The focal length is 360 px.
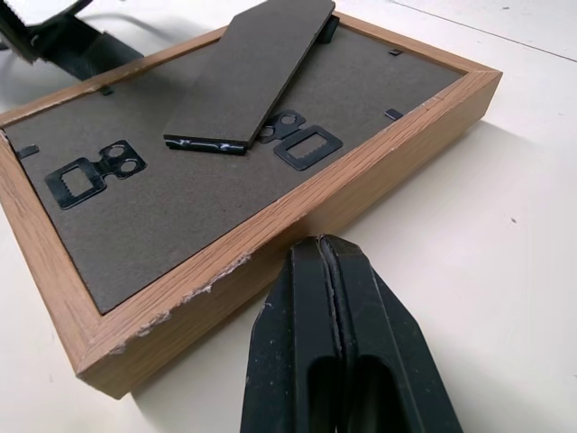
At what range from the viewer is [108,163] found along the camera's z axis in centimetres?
12.1

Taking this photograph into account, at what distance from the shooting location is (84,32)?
18.6 cm

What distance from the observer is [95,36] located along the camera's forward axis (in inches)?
7.43

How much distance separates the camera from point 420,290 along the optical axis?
0.362 feet

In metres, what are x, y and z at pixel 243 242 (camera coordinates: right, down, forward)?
(-0.011, 0.007, 0.093)

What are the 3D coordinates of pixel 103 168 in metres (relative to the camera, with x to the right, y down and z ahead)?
(-0.061, -0.016, 0.120)

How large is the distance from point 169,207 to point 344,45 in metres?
0.117

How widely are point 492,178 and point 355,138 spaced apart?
0.199 feet

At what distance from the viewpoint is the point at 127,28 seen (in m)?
0.235

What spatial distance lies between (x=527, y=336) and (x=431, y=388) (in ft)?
0.208

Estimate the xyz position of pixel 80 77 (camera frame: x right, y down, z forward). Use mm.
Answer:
(-107, -74, 185)

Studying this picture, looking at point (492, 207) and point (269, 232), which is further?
point (492, 207)

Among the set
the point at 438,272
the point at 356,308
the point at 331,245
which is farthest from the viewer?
the point at 438,272

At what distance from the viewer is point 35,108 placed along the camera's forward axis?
0.148m

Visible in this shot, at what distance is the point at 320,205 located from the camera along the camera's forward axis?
0.335 ft

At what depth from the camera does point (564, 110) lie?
0.161m

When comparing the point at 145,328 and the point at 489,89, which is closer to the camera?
the point at 145,328

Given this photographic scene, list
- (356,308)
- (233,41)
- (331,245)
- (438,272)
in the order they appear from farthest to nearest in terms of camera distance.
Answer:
(233,41) → (438,272) → (331,245) → (356,308)

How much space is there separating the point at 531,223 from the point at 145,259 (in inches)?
5.00

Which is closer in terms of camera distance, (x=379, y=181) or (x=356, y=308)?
(x=356, y=308)

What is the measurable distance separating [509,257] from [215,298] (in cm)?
9.5

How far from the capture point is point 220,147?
0.120 m

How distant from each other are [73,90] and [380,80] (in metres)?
0.133
